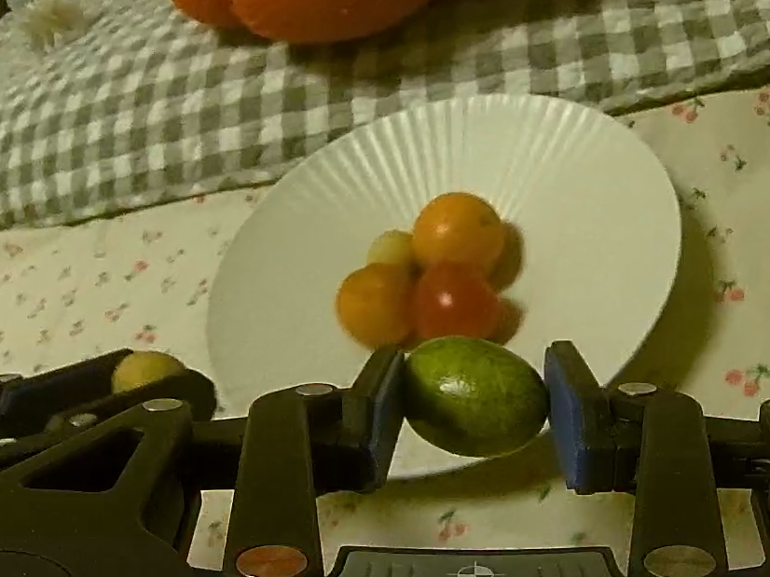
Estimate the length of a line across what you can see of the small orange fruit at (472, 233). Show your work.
Physical size ≈ 4.1 cm
Edge pixels: (414, 225), (507, 239)
Size in the image = √((507 - 414)² + (239 - 225)²) = 94 px
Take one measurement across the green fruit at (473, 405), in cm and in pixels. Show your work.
Physical size ≈ 2.2 cm
Edge pixels: (468, 455), (482, 340)
Size in the image = √((482 - 468)² + (455 - 340)²) = 116 px
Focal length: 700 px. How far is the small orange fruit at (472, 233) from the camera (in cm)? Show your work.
Depth = focal length × physical size / size in the image = 700 × 4.1 / 94 = 30.5 cm
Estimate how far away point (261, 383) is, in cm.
26.8
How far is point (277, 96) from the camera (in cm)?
41.9
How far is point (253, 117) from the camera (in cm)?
41.8
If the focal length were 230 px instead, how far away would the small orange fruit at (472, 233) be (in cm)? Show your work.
Depth = focal length × physical size / size in the image = 230 × 4.1 / 94 = 10.0 cm
